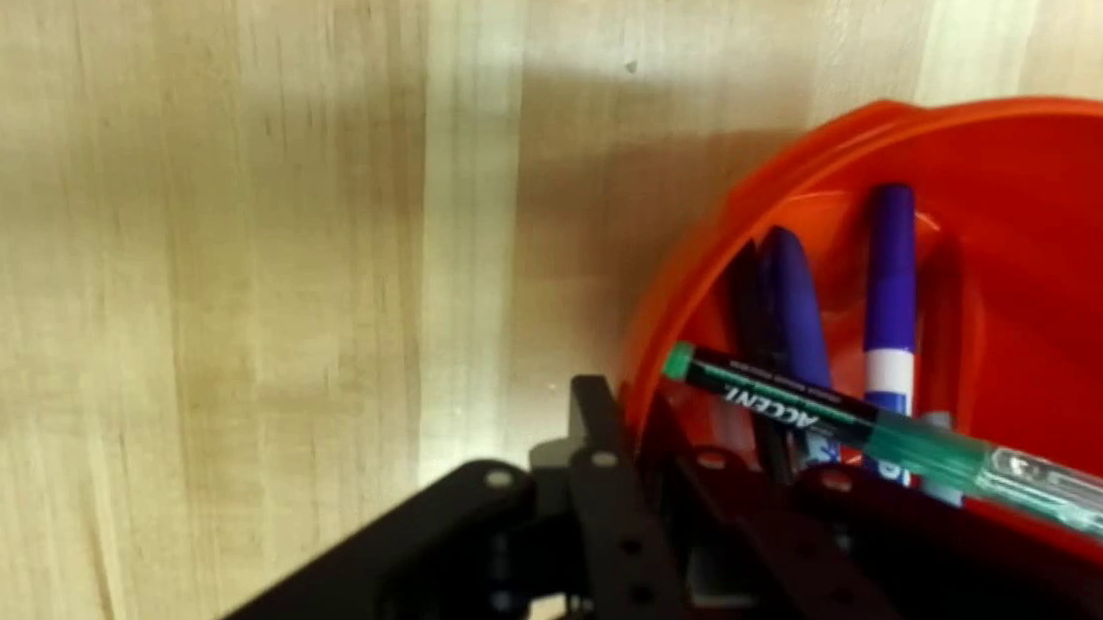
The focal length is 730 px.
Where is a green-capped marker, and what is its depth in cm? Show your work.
Location: (775, 402)
Edges: (891, 464), (908, 415)
Size in pixels = sqrt((908 - 891)^2 + (464 - 415)^2) = 52 px
True size: about 1.1 cm
Depth = focal length * true size / size in pixels = 730 * 1.1 / 52 = 15.4 cm
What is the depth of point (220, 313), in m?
0.229
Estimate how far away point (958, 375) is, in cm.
18.7
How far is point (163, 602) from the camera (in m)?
0.262
